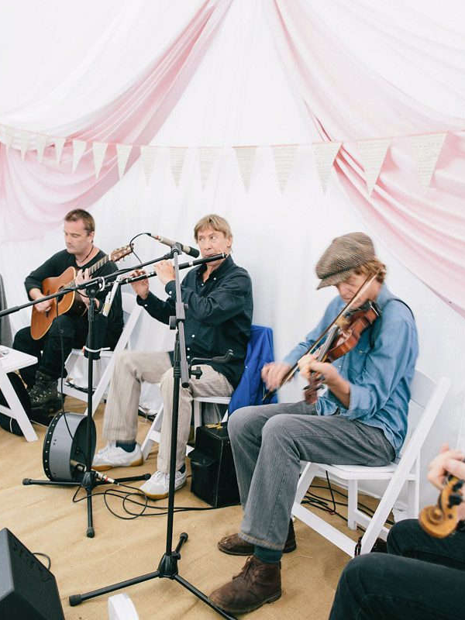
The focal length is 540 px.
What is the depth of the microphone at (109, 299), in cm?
221.9
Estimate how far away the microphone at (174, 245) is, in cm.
236.9
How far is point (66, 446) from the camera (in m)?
2.697
